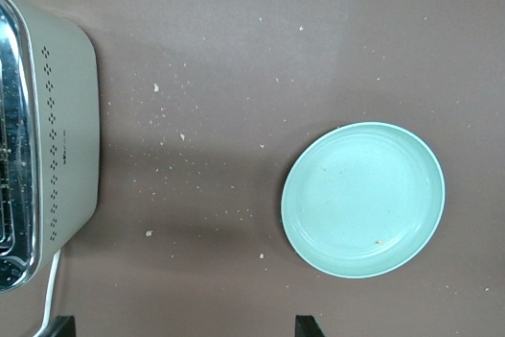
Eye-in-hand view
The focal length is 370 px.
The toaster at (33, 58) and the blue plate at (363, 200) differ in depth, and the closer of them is the toaster.
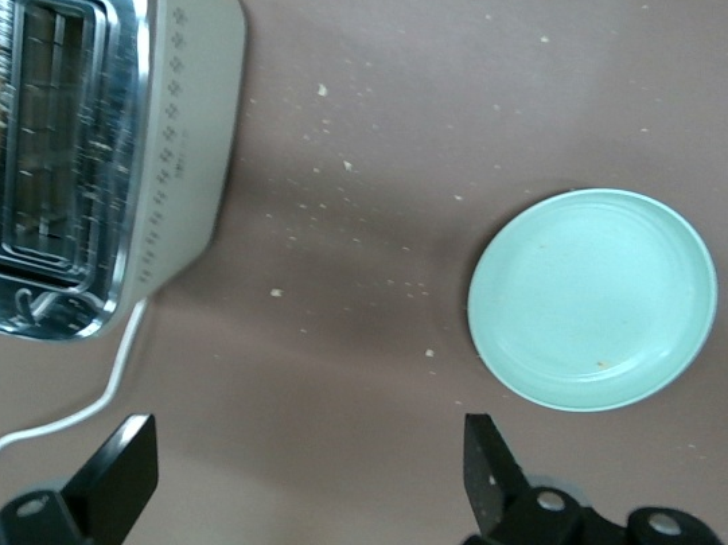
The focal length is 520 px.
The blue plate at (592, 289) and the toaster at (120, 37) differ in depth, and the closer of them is the toaster.
